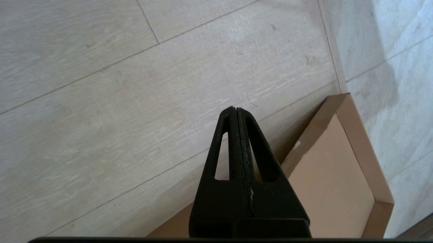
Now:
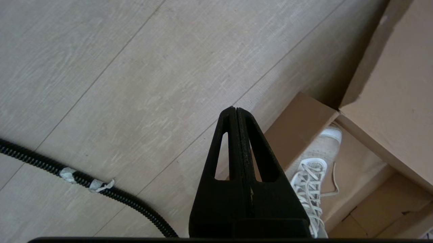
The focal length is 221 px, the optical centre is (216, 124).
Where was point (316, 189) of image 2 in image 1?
out of view
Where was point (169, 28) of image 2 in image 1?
[112, 88]
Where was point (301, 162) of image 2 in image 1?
out of view
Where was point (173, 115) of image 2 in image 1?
[87, 173]
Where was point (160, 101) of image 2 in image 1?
[76, 155]
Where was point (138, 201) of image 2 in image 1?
out of view
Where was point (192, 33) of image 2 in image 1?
[134, 100]
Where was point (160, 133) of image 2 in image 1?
[63, 189]
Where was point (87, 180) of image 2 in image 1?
out of view
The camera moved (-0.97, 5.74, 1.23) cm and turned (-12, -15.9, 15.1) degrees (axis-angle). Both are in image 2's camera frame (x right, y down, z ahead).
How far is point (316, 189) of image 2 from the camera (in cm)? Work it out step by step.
In image 1: out of view, so can't triangulate
Estimated depth ~ 40.3 cm
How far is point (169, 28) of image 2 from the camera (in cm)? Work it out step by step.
In image 1: (112, 88)
Lens distortion: small
Corrected for the turn = (112, 88) rotated by (12, 15.9, -15.1) degrees = (165, 64)
Disparity in y = 64 - 28 = 36 px
Pixels from centre = 64 - 124 = -60 px
Depth = (focal length * move down - pixels from centre * move ahead) / disparity = (221 * 5.74 - (-60) * 1.23) / 36 = (1268.54 - (-73.8)) / 36 = 1342.34 / 36 = 37.3 cm
